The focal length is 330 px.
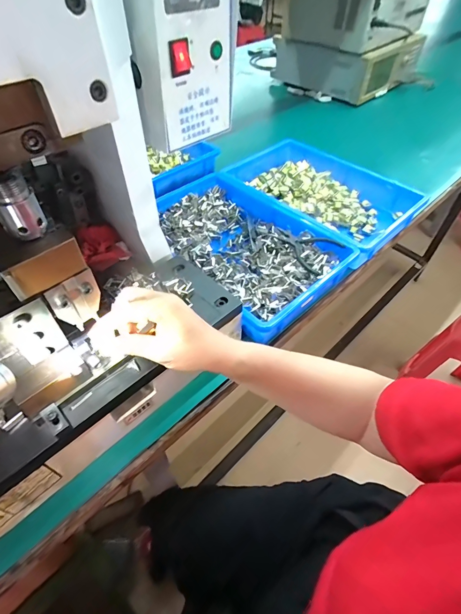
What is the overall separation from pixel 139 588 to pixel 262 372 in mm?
854

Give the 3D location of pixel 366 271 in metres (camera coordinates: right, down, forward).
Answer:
(0.619, -0.163, 1.508)

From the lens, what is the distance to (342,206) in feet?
2.266

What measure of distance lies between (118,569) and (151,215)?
2.935 feet

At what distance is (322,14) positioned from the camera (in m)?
0.984

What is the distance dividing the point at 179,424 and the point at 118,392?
10.3cm

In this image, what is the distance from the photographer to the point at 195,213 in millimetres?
652

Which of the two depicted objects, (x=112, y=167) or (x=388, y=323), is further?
(x=388, y=323)

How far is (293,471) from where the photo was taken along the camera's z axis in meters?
0.710

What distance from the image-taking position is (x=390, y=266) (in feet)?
4.904

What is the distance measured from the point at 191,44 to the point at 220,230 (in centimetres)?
32.8

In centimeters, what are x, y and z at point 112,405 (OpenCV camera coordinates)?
(-12.7, 10.5, 35.6)

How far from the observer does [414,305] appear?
61.22 inches

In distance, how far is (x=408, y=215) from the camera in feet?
2.163

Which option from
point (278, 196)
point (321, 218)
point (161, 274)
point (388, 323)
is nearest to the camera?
point (161, 274)

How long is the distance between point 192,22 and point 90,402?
0.408 meters

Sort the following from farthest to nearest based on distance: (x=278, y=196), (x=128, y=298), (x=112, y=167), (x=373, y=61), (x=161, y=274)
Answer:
(x=373, y=61) > (x=278, y=196) > (x=161, y=274) > (x=112, y=167) > (x=128, y=298)

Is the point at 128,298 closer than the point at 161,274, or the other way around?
the point at 128,298

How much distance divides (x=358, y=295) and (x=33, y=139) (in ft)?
4.918

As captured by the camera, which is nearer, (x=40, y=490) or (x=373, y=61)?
(x=40, y=490)

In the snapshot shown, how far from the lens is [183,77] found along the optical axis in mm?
368

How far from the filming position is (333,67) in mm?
1044

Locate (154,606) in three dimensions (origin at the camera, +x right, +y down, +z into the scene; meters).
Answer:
(-0.188, 0.744, 0.824)
